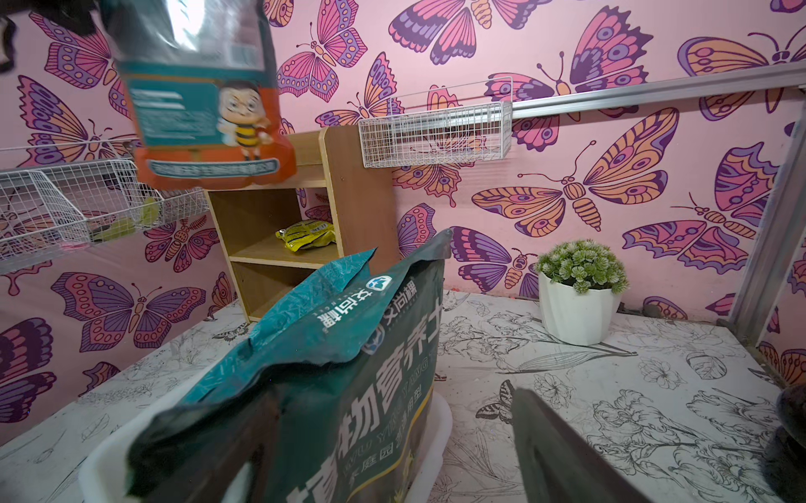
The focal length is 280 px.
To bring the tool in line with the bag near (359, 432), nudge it left.
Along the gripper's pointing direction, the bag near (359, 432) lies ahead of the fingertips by 2.8cm.
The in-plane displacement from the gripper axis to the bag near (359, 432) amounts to 2.0cm left and 5.8cm down.
